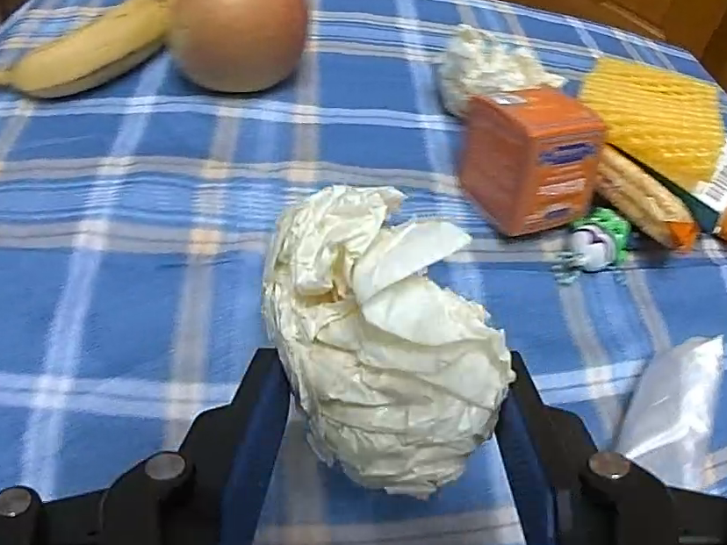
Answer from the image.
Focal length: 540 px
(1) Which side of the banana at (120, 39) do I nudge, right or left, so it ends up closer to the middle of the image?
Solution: left
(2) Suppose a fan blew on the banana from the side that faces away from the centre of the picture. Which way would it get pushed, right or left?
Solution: right
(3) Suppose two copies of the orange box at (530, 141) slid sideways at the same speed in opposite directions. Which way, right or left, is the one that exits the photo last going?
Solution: left
